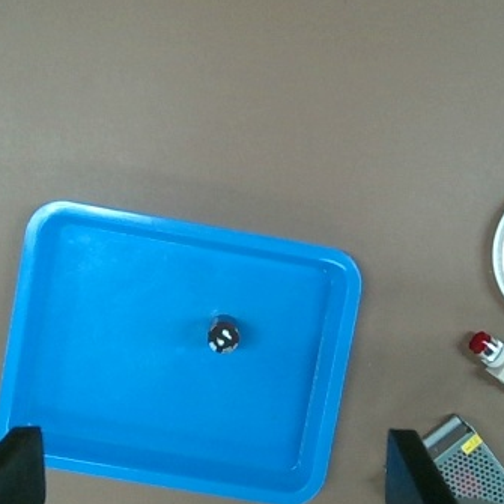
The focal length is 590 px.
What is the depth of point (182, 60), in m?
0.593
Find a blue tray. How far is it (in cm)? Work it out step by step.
Location: (112, 369)
Opposite edges: (11, 326), (342, 383)
Apparent size = √((342 − 11)² + (383 − 326)²) = 336 px
Physical size ≈ 33.3 cm
Depth = focal length × physical size ÷ apparent size = 590 × 33.3 ÷ 336 = 58.5 cm
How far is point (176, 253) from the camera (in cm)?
59.8
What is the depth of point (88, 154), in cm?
59.2
